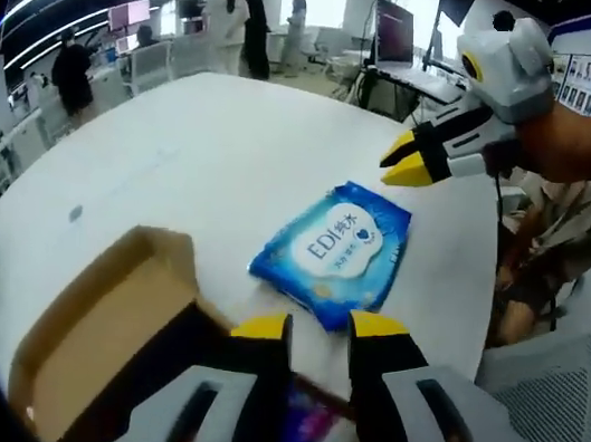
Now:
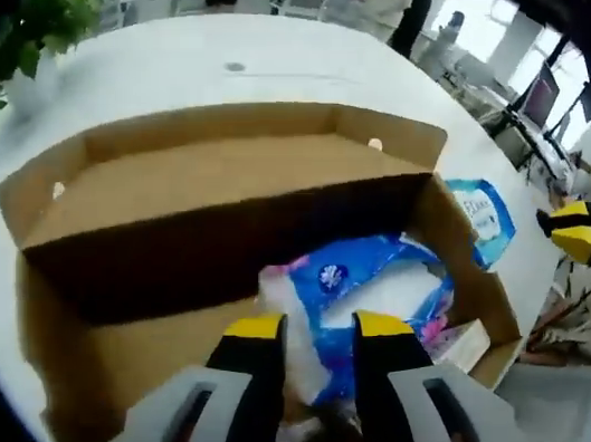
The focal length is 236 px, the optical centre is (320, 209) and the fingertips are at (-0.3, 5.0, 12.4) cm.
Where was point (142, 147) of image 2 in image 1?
[47, 351]
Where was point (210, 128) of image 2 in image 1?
[70, 314]
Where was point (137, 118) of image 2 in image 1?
[33, 328]
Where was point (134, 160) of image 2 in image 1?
[50, 364]
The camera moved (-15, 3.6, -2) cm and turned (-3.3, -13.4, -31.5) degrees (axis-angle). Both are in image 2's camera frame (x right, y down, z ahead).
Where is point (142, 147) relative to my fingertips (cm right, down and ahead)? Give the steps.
Match in image 1: (47, 351)
Lens distortion: large, but it has little effect on this depth
Corrected for the turn = (47, 351) rotated by (3.3, 13.4, 31.5) degrees = (130, 193)
Parallax in y = 193 - 147 = 46 px
Pixels from centre = 193 - 209 = -16 px
Depth = (focal length * move down - pixels from centre * move ahead) / parallax = (236 * 3.6 - (-16) * (-2)) / 46 = (849.6 - 32) / 46 = 817.6 / 46 = 17.8 cm
Right of the camera ~ -17.6 cm
Down from the camera ~ -6.1 cm
Offset = (right, down, depth) - fingertips = (-17.6, -6.1, 17.8) - (-0.3, 5.0, 12.4) = (-17.3, -11.1, 5.4) cm
Would closing now pinch that exact spot? no
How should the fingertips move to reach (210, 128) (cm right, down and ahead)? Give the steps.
Match in image 1: (70, 314)
Lens distortion: too large to triangulate
Estimated depth ~ 21.2 cm
Right of the camera ~ -11.2 cm
Down from the camera ~ -8.2 cm
Offset = (right, down, depth) - fingertips = (-11.2, -8.2, 21.2) - (-0.3, 5.0, 12.4) = (-10.9, -13.2, 8.8) cm
Would closing now pinch that exact spot? no
